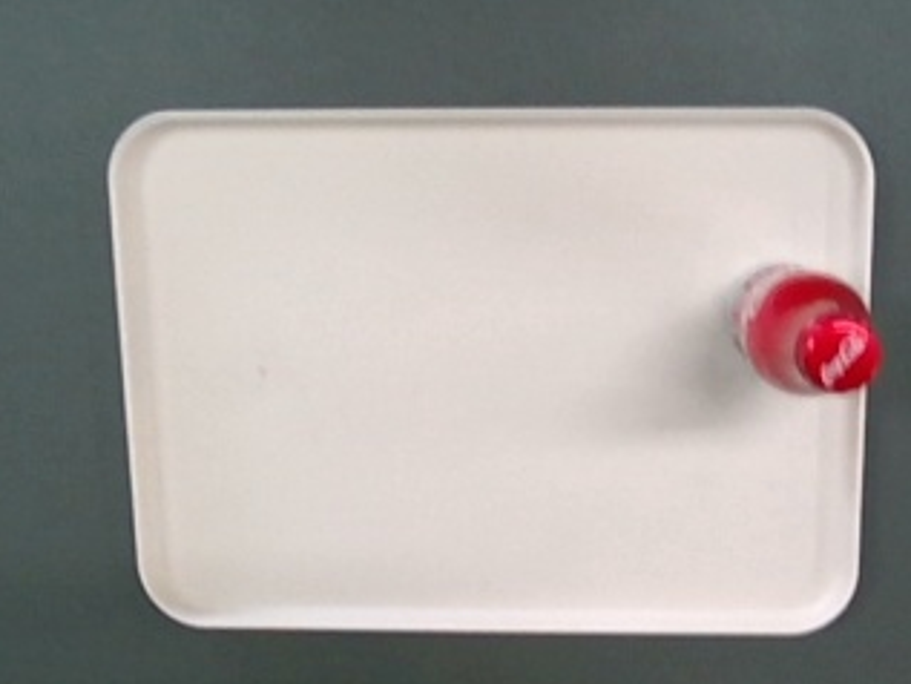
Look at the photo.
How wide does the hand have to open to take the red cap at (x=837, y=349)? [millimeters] I'd put it at 30 millimeters.
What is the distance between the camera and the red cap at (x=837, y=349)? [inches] The camera is 15.2 inches from the red cap at (x=837, y=349).
